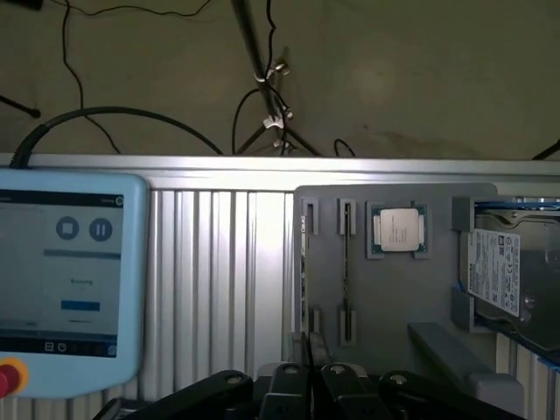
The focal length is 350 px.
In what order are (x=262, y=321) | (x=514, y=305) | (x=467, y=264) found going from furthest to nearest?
1. (x=262, y=321)
2. (x=467, y=264)
3. (x=514, y=305)

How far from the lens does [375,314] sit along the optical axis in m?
0.356

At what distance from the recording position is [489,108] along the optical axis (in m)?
1.183

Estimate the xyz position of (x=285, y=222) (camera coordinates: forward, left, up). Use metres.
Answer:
(0.368, -0.007, -0.009)

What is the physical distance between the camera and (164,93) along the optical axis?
121.6 cm

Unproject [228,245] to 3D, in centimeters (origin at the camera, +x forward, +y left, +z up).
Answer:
(37.0, 5.4, -3.4)

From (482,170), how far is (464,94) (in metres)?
1.002

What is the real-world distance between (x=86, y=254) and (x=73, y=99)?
1.134 meters

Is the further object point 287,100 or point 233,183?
point 287,100

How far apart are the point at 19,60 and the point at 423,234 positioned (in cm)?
152.3

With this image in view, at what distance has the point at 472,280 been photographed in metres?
0.321

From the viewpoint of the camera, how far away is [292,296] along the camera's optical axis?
1.210 ft

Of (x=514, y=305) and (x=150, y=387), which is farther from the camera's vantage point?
(x=150, y=387)

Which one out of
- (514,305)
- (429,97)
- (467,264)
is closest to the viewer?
(514,305)

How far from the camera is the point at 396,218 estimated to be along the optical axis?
1.118ft

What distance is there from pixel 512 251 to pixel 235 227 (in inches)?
9.86

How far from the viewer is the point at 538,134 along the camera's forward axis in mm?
1175

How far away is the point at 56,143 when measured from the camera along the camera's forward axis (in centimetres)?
122.6

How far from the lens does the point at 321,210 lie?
35.5 cm

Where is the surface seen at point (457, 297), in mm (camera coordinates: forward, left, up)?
(341, -177, -84)

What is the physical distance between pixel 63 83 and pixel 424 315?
140.4 cm

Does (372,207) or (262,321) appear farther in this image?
(262,321)

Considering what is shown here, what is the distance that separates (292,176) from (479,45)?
119.6 cm
